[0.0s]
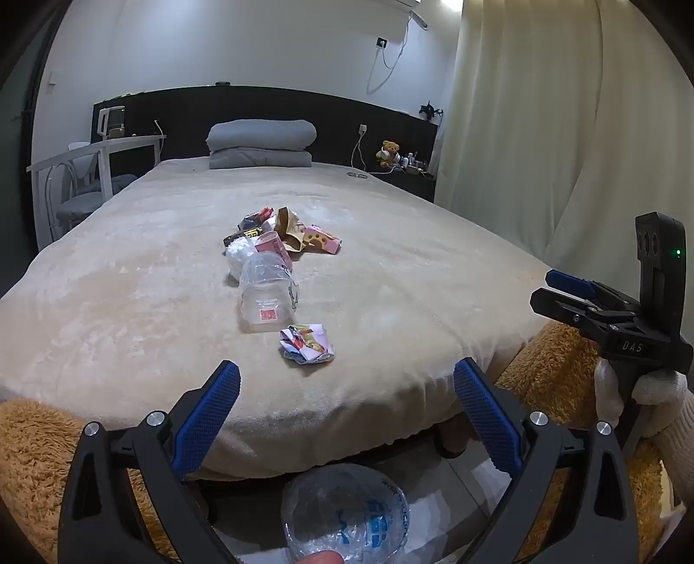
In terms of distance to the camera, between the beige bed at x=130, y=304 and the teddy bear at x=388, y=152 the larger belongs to the teddy bear.
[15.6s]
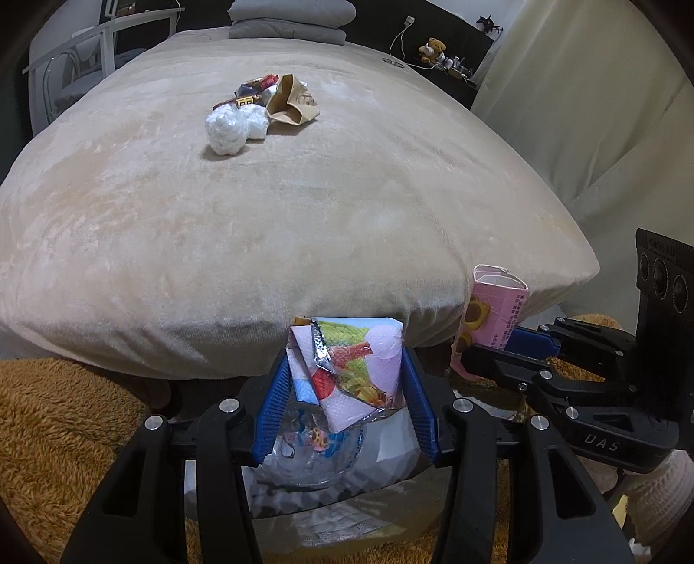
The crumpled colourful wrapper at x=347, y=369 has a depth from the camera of 9.9 cm.
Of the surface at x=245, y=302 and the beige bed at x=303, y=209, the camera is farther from the beige bed at x=303, y=209.
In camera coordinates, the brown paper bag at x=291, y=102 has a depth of 28.9 cm.
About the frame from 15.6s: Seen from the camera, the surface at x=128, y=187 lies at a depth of 20.4 cm.
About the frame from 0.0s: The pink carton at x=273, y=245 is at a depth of 35.3 cm.
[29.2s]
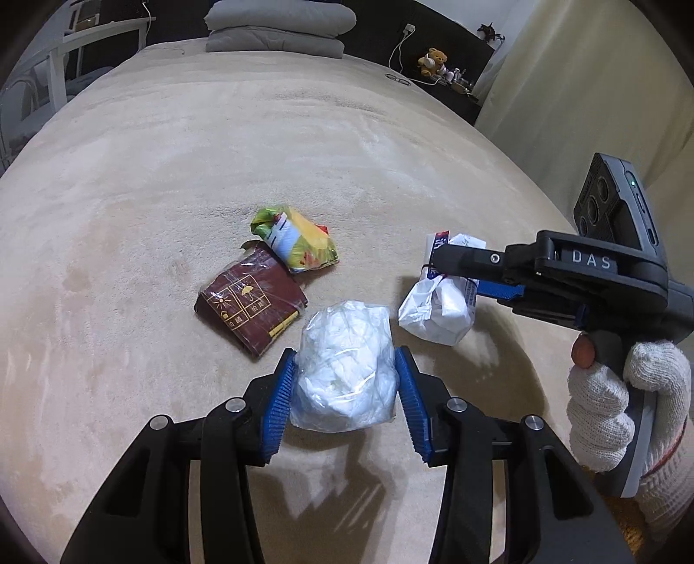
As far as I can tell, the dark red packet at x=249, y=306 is 14.3 cm from the camera.
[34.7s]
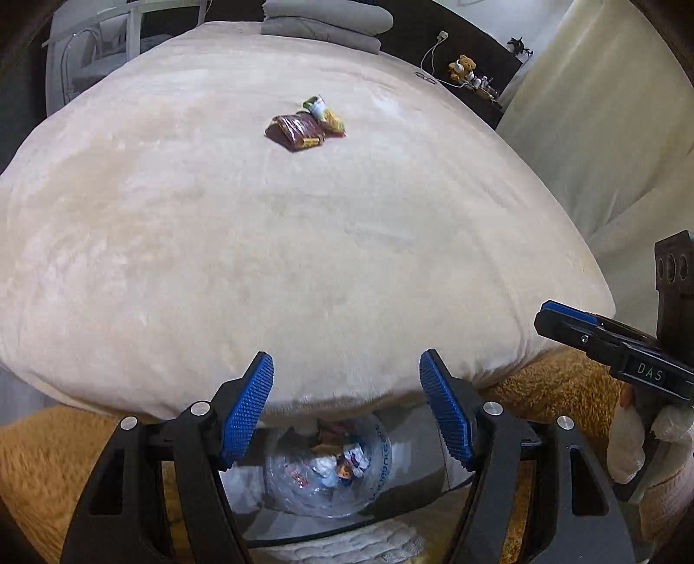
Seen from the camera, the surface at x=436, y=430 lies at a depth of 66.3 cm.
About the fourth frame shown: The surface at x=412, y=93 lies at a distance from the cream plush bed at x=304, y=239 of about 64.5 cm.
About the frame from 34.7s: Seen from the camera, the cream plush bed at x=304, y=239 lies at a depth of 22.3 cm.
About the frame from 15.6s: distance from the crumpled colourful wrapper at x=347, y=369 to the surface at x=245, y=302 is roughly 14.0 cm
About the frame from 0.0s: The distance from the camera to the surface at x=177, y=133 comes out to 140.3 cm.
